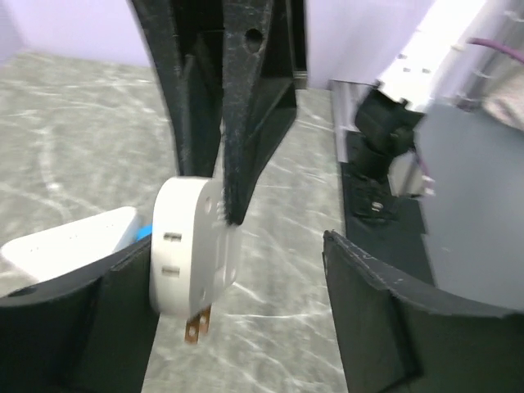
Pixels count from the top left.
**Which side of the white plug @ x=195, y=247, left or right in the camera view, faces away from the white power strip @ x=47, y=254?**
right

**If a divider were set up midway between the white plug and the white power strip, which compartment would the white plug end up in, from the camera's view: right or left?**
right

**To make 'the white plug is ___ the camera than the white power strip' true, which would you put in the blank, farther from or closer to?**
closer to

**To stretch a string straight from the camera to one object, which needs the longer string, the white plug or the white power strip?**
the white power strip

